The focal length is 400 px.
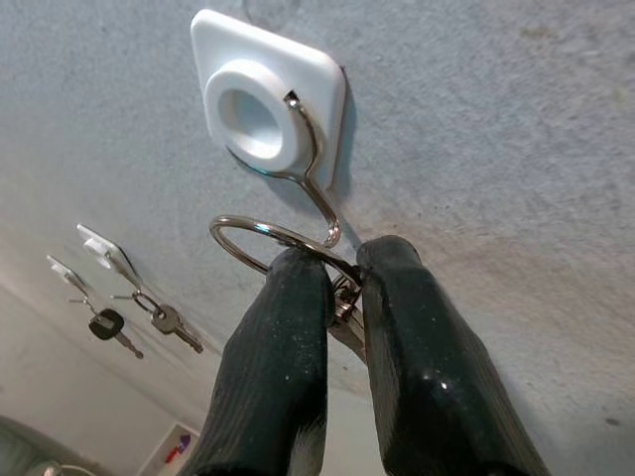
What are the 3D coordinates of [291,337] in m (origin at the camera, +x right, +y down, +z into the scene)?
(-0.004, 0.017, 0.063)

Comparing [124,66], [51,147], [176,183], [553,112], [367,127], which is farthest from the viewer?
[51,147]

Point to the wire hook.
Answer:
[316, 193]

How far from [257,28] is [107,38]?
0.212ft

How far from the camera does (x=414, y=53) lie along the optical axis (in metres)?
0.078

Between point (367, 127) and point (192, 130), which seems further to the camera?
point (192, 130)

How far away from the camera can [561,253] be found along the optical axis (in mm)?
94

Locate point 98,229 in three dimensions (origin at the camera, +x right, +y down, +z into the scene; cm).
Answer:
(-15.8, -0.2, 28.9)

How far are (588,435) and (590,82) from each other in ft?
0.439

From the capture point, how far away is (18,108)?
0.209m

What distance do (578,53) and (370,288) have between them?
0.057 m

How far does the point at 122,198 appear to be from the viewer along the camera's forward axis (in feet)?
0.712

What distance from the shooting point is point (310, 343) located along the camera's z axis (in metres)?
0.063

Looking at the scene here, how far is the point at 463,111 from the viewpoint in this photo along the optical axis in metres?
0.081

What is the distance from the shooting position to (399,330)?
0.066 m

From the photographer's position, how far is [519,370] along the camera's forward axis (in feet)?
0.447

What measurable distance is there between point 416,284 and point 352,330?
5.1 centimetres

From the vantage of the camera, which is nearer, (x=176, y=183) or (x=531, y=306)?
(x=531, y=306)

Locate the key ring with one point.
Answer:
(249, 235)
